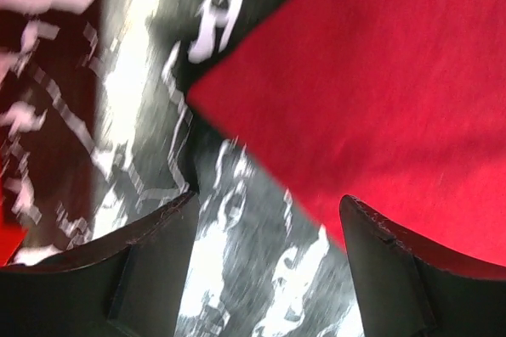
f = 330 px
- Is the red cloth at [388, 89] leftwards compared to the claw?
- No.
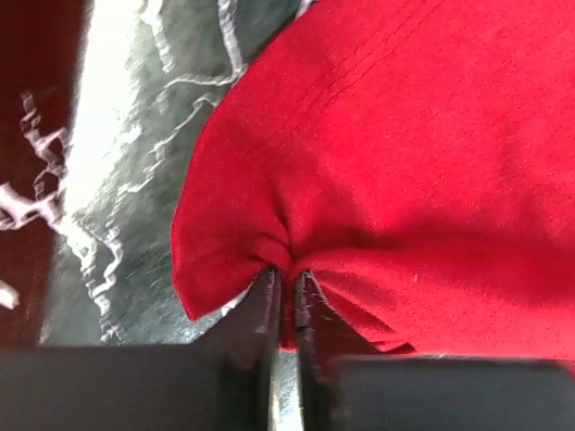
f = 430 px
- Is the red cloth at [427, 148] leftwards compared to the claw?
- No.
